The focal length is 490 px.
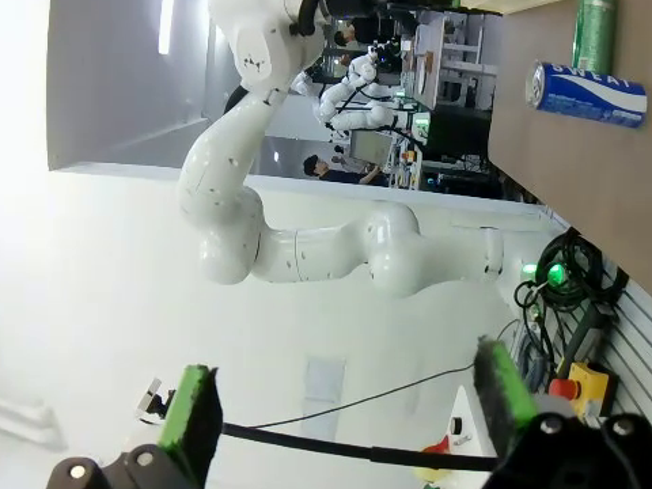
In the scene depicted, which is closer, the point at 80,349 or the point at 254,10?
the point at 254,10

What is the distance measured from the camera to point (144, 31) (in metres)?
2.529

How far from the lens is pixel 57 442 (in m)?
2.438

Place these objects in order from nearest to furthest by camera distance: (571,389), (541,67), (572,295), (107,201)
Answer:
(541,67) < (571,389) < (572,295) < (107,201)

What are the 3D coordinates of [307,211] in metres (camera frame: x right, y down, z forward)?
(-0.068, -0.122, 1.789)

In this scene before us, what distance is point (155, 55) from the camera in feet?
9.008

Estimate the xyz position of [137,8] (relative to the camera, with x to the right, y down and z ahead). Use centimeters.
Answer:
(-108.3, -131.8, 239.0)

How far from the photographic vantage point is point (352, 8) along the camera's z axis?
1.875ft

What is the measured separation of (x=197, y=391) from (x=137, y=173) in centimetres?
198.6

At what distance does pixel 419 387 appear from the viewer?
220.1cm

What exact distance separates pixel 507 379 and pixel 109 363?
8.012ft

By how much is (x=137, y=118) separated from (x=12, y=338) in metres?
1.454

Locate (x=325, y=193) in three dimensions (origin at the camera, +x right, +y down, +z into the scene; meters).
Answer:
(-0.003, -0.186, 1.776)

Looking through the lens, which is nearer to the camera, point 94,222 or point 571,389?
point 571,389

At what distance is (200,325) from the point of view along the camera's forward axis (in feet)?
6.920

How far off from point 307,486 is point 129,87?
2431mm

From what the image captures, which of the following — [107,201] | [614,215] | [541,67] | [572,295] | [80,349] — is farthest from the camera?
[80,349]

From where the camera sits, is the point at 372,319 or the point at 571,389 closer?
the point at 571,389

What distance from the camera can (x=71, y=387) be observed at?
230.2 centimetres

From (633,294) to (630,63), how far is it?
0.370 metres

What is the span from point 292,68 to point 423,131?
221.8 cm

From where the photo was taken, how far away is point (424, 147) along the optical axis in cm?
271.6

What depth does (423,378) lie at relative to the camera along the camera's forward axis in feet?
7.148
